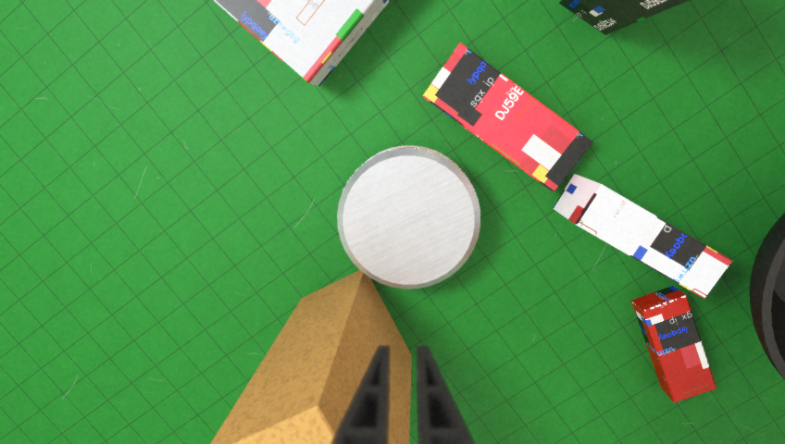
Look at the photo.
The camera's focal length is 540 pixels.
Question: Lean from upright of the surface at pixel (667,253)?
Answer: 90°

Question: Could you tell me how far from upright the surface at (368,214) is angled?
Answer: 90°

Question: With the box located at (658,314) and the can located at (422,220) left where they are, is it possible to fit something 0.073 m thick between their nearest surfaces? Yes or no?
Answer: yes

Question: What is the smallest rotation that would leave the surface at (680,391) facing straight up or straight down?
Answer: 0°

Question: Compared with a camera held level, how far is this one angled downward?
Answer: 78°

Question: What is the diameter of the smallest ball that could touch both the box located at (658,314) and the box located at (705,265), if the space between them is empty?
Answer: 0.011 m

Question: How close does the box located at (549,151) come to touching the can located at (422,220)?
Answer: 0.021 m

